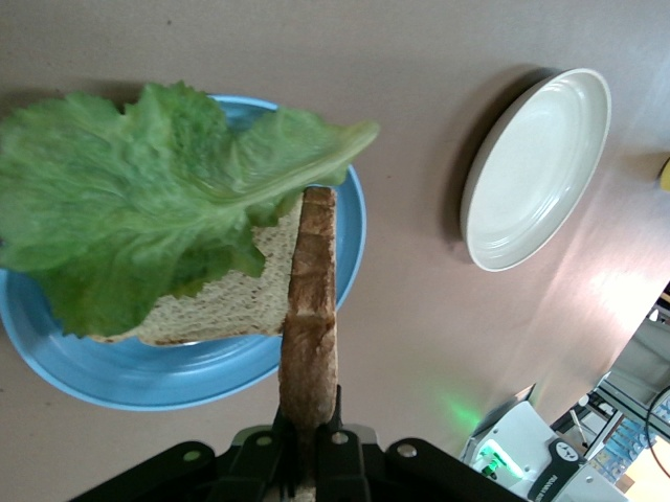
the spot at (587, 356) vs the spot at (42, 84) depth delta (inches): 32.9
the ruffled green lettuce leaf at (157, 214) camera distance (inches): 7.0
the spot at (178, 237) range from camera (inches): 7.4
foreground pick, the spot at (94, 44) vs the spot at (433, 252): spot at (94, 44)
